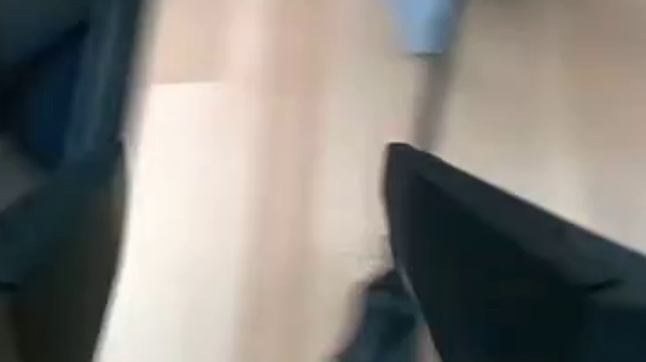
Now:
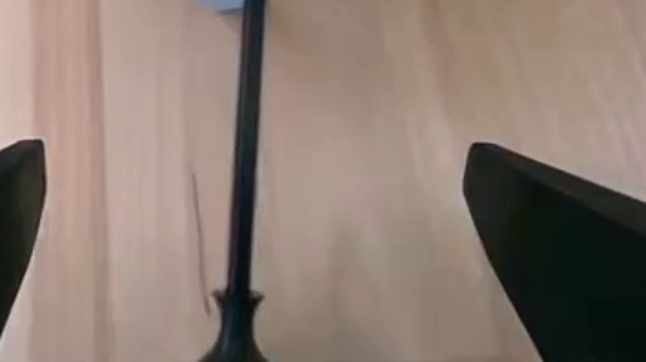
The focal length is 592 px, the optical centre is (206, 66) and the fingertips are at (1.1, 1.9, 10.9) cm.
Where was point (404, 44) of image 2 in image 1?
[549, 100]
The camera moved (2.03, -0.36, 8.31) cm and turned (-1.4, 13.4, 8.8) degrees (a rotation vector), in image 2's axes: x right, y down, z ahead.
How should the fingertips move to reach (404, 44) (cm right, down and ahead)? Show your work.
Match in image 1: (549, 100)
Lens distortion: small, but there's too little parallax to triangulate reliably
Depth ≈ 15.6 cm
Right of the camera = (x − centre x) × depth / focal length = (404 − 206) × 15.6 / 592 = 5.2 cm
Down from the camera = (y − centre y) × depth / focal length = (44 − 66) × 15.6 / 592 = -0.6 cm
Offset = (right, down, depth) − fingertips = (5.2, -0.6, 15.6) − (1.1, 1.9, 10.9) = (4.1, -2.5, 4.7) cm
Is that point where the fingertips would close? no
